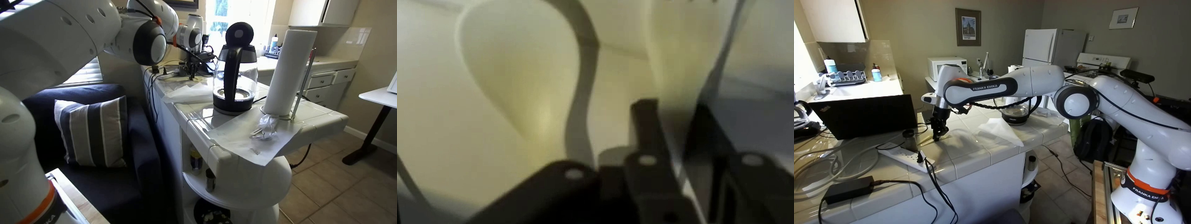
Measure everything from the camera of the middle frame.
### Tell me how far it is between the pale plastic spoon at (x=524, y=60) and the pale plastic fork at (x=686, y=32). Tell me briefly.
Around 1.9 inches, point to point.

### What's the camera's distance to the surface at (x=398, y=222)? Tell me briefly.
Depth: 8.2 inches.

### The surface at (x=790, y=93) is how far from the camera? Tell me briefly.
Looks like 6.3 inches.

### How far does the camera sit from the pale plastic spoon at (x=524, y=60)? Tell me briefly.
Maybe 6.1 inches.

